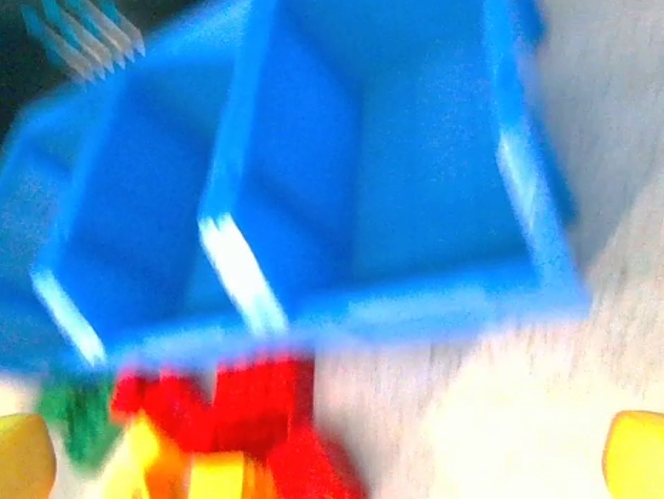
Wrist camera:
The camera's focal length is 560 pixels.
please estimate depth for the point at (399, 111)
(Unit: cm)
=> About 39.7cm
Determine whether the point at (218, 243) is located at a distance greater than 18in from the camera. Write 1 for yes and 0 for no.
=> 0
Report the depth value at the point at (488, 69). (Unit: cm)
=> About 36.8cm
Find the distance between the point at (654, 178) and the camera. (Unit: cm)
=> About 28.1cm
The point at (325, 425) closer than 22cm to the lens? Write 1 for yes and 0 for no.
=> 0
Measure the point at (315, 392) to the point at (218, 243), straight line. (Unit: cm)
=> About 11.5cm
